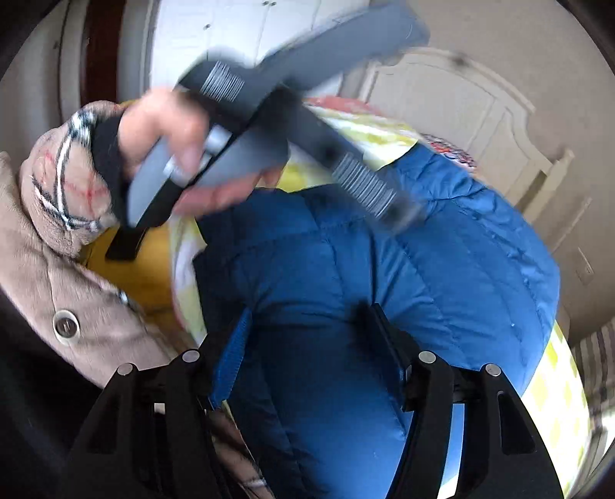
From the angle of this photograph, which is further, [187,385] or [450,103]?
[450,103]

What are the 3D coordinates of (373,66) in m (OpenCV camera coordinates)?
(0.491, -1.340, 1.262)

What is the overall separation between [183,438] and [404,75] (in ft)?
5.542

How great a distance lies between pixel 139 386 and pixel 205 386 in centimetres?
2.5

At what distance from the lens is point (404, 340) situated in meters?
0.086

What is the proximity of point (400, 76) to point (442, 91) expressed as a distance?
0.342 metres

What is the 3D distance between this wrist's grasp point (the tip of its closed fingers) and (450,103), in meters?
1.370

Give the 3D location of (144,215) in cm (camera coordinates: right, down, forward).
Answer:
(-7.6, -1.8, 9.4)

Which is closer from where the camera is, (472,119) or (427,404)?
(427,404)

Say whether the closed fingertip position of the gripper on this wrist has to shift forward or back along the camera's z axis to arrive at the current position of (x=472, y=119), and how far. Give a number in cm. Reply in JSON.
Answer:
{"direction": "forward", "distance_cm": 69.0}

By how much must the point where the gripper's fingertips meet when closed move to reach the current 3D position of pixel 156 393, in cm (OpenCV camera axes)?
(-5.1, 1.0, -7.1)

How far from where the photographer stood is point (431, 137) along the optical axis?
1070mm

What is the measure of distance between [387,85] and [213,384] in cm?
173.6

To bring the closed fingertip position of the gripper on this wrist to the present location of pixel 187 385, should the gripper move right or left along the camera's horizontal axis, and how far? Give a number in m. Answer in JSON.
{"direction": "left", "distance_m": 0.038}

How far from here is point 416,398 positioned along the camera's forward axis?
6.0 cm

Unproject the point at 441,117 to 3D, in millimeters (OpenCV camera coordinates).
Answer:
(742, -737, 973)

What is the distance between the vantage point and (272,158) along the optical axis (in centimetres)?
9.8

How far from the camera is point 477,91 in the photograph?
733 millimetres

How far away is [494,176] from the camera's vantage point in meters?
0.812

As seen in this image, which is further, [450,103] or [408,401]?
[450,103]

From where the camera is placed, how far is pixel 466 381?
6.1cm

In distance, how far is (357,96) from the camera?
1.475 m

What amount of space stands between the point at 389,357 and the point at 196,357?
7.2cm

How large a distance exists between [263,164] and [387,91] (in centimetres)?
163.4

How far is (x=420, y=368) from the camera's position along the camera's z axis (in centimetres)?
6.9
